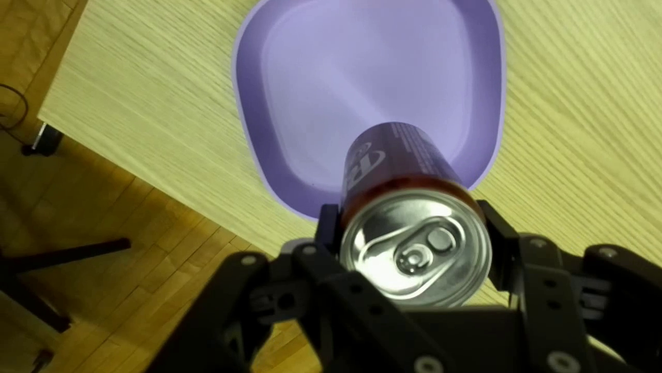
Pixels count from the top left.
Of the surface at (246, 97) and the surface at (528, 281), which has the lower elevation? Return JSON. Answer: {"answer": "surface at (246, 97)"}
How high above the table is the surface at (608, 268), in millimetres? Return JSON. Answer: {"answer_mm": 201}
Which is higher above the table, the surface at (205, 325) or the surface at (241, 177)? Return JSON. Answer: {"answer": "surface at (205, 325)"}
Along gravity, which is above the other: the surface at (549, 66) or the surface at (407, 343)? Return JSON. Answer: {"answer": "surface at (407, 343)"}
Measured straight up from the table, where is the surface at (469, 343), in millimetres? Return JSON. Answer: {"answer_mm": 231}
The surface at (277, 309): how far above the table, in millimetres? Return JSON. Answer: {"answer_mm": 207}
